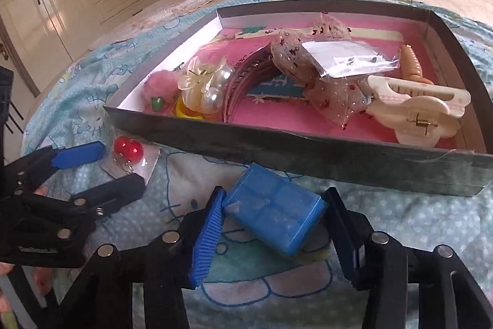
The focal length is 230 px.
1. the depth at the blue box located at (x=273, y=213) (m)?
I'd say 0.100 m.
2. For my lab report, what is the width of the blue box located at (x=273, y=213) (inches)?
1.2 in wide.
